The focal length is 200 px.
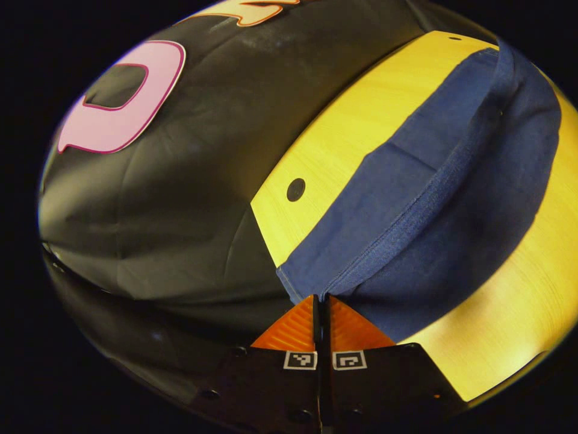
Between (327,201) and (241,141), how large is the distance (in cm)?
23.0

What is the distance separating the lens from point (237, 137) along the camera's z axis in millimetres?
360

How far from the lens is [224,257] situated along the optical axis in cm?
58.3

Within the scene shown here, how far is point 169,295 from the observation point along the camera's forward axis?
505mm

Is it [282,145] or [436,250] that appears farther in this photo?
[282,145]

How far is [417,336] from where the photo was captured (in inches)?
5.75

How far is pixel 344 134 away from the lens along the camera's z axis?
334 millimetres

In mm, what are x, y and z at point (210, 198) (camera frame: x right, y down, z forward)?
(-193, -52, 442)

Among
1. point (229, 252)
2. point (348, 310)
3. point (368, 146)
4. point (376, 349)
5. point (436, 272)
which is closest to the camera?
point (376, 349)

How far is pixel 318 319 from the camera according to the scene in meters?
0.098

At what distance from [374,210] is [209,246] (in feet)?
1.524

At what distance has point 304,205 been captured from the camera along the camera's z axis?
1.218ft

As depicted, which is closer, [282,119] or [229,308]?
[282,119]

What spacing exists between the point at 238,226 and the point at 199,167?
242 millimetres

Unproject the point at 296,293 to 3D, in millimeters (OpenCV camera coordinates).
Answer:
(9, 151, 311)

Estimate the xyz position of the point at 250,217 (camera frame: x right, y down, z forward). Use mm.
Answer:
(-113, 3, 558)

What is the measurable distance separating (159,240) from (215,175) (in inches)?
9.86

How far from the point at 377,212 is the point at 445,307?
0.538ft

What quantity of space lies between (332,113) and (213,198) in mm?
362

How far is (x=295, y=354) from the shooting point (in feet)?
0.201

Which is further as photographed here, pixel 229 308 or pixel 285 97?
pixel 229 308

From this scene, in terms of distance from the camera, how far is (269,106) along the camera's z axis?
1.093 ft

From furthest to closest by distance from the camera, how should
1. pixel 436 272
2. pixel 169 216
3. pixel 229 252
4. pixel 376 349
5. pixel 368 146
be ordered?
pixel 229 252 → pixel 169 216 → pixel 368 146 → pixel 436 272 → pixel 376 349
